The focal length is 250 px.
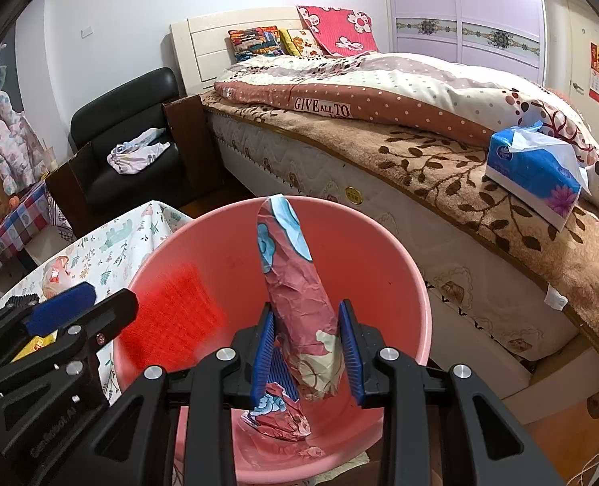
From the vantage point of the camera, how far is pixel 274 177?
75.6 cm

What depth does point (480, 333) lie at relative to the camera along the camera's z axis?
1.016ft

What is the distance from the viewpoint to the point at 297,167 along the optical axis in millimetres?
589

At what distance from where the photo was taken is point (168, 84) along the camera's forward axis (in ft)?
3.95

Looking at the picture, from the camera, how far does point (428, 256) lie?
0.36 meters

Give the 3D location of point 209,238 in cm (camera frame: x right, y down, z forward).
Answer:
(-8.6, -0.4, 22.7)

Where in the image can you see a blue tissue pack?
[535,177]

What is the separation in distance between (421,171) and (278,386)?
1.135 ft

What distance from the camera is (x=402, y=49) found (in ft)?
6.53

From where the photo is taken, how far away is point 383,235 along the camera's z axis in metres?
0.18

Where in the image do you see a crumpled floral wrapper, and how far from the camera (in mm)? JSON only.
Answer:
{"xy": [298, 301], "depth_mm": 108}

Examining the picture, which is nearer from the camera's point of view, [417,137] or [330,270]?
[330,270]

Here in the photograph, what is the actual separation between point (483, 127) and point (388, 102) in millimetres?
168

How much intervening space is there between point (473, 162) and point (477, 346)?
1.019 feet

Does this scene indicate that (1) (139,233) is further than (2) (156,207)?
No

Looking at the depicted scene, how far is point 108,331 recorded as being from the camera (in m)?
0.08

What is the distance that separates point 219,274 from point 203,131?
1072 mm

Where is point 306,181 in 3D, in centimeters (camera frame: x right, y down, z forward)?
(1.6, -14.7, 58.0)
